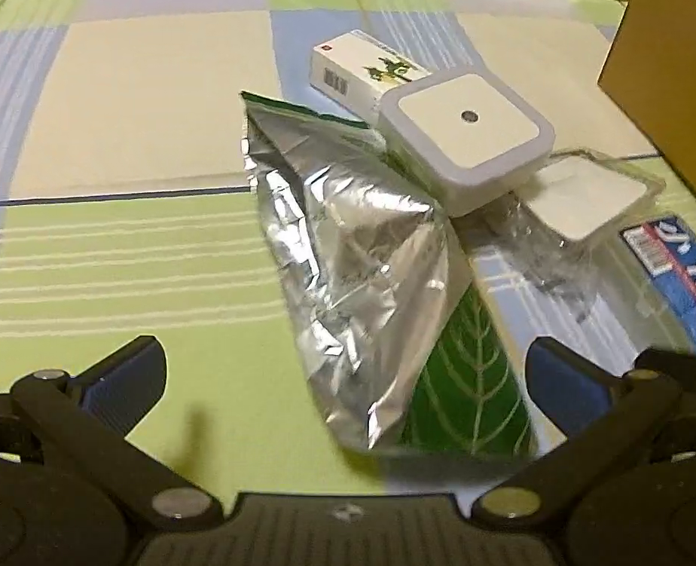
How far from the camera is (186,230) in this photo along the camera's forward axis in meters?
0.242

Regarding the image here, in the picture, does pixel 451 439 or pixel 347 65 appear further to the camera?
pixel 347 65

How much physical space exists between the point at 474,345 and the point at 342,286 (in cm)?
5.0

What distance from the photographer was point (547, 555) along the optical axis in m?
0.055

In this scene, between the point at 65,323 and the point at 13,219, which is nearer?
the point at 65,323

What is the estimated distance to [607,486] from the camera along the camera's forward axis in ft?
0.207

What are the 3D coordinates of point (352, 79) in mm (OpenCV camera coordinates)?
(3, -109, 288)

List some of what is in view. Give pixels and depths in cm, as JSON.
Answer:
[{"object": "checked tablecloth", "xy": [13, 177], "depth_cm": 24.3}, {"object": "small white carton", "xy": [360, 71], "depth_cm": 28.6}, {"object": "blue dental floss box", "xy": [695, 283], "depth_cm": 22.0}, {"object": "green leaf", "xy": [360, 283], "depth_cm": 19.4}, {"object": "white square night light", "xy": [465, 136], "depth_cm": 22.5}]

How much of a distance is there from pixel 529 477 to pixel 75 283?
0.666ft

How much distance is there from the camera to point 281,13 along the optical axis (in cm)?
36.4

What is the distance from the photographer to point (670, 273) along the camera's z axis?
0.727 ft

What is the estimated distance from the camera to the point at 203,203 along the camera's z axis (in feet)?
0.829

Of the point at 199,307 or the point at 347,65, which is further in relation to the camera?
the point at 347,65

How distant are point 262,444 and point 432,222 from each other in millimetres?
99

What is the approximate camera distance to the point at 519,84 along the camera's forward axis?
350 millimetres

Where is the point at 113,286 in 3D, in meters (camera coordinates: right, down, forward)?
(-0.097, 0.004, 0.219)

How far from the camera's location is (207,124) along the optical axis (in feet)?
0.932

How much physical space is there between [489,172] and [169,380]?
0.487 ft
